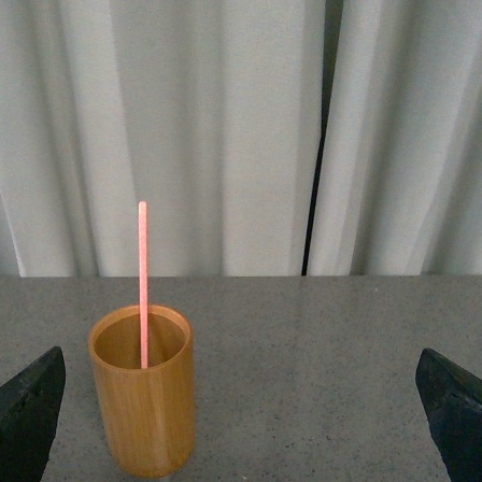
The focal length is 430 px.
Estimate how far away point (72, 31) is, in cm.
49.2
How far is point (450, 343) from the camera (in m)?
0.51
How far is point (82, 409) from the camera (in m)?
0.43
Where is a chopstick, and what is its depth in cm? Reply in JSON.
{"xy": [142, 279], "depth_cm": 35.7}
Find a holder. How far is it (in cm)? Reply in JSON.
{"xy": [142, 413], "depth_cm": 32.1}
